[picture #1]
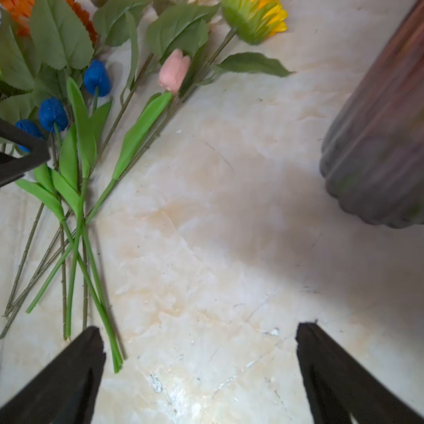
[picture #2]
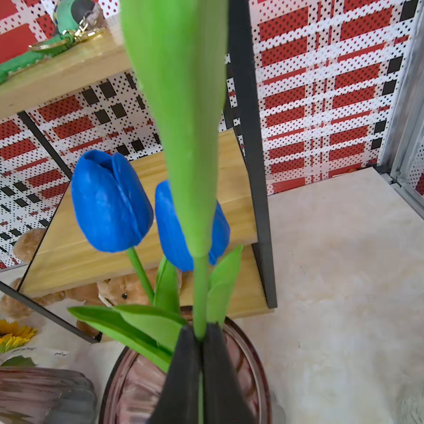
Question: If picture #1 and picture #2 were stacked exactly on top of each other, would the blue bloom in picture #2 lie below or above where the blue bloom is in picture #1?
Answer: below

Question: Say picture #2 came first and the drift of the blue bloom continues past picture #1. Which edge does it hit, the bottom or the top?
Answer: the top

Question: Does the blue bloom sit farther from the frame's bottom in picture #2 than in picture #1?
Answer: no

